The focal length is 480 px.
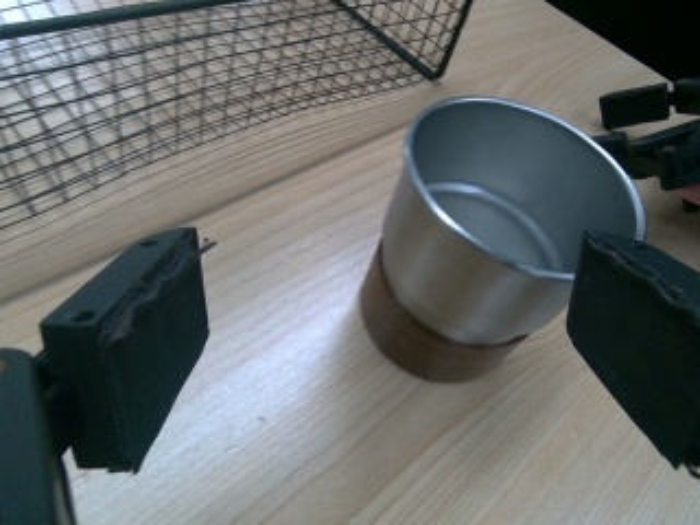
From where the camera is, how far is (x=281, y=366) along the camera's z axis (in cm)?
18.2

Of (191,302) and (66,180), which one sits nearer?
(191,302)

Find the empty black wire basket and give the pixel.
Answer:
(60,121)

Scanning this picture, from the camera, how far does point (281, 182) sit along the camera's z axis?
239 mm

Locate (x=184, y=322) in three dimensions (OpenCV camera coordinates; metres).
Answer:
(-0.032, 0.012, 0.093)

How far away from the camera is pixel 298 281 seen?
8.13 inches

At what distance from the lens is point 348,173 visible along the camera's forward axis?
25.3 centimetres

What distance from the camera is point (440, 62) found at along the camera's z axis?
31.1 cm

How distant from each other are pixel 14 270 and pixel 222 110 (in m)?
0.130

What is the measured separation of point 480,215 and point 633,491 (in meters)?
0.122

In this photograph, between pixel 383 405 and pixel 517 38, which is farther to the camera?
pixel 517 38

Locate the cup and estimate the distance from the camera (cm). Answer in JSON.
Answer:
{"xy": [491, 232], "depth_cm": 20.2}

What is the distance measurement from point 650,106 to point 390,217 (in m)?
0.252

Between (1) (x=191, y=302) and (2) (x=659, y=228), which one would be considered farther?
(2) (x=659, y=228)

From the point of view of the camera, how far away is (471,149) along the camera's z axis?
0.182 metres

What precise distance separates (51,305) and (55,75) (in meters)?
0.142

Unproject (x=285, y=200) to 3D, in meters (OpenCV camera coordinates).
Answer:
(-0.031, -0.030, 0.232)

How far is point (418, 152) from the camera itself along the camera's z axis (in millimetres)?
165

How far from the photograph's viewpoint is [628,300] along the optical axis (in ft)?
0.272
